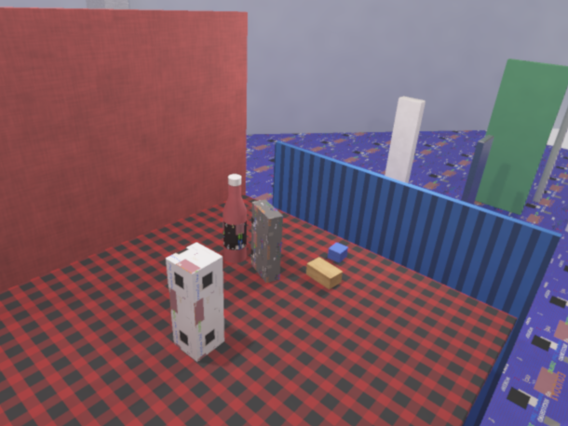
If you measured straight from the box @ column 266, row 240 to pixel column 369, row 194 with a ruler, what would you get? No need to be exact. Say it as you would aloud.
Four hundred ninety millimetres.
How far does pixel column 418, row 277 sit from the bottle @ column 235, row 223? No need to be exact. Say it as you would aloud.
Four hundred ninety millimetres.
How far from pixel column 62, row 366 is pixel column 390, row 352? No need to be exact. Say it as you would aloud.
Six hundred twenty-three millimetres.
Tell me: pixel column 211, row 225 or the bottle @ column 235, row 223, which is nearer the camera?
The bottle @ column 235, row 223.
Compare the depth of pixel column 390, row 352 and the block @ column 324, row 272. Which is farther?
The block @ column 324, row 272.
